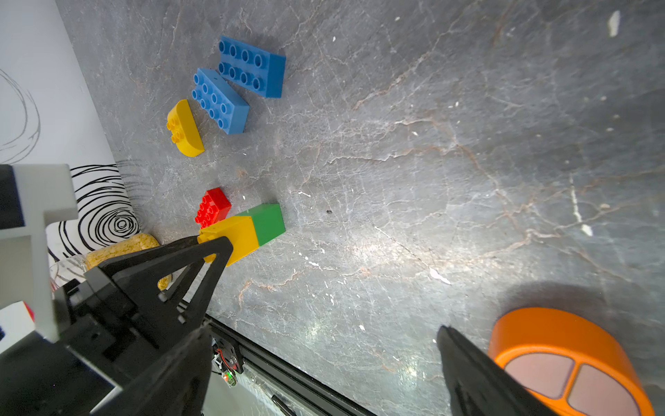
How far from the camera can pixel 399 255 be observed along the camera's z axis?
0.630ft

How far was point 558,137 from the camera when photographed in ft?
0.394

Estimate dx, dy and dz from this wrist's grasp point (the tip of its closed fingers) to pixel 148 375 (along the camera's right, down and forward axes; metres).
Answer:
(-0.052, -0.005, -0.027)

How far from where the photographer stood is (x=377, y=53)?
6.19 inches

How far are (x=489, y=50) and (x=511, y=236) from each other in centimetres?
10.1

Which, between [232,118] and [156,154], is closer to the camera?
[232,118]

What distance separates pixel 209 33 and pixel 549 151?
11.94 inches

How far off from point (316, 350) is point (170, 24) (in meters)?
0.412

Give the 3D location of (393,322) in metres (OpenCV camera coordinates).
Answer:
(0.063, 0.100, 0.216)

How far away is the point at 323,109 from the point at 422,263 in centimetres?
14.1

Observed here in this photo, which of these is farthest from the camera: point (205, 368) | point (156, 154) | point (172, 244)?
point (156, 154)

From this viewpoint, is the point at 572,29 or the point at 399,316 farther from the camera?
the point at 399,316

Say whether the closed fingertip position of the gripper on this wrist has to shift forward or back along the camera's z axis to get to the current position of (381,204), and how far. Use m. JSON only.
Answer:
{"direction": "forward", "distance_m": 0.093}

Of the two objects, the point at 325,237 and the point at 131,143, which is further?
the point at 131,143

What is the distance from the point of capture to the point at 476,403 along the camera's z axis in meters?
0.075

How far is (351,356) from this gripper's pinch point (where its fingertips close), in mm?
202

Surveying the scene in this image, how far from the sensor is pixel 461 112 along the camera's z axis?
0.140 meters

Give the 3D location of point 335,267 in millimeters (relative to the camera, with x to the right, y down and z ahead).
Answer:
(9, 57, 238)

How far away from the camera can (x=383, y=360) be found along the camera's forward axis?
237 mm

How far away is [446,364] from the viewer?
9.1 cm

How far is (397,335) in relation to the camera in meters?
0.218

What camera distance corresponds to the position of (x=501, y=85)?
127 mm

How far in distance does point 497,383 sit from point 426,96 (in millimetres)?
140

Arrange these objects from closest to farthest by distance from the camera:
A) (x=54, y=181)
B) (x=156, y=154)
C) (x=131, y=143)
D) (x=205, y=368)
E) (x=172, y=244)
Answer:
1. (x=205, y=368)
2. (x=54, y=181)
3. (x=172, y=244)
4. (x=156, y=154)
5. (x=131, y=143)

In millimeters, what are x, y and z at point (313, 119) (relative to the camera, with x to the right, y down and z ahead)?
(-10, -70, 201)

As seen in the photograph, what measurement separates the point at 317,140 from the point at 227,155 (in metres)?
0.141

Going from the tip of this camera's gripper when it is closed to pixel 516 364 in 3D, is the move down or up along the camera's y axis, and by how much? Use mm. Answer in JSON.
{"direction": "down", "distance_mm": 34}
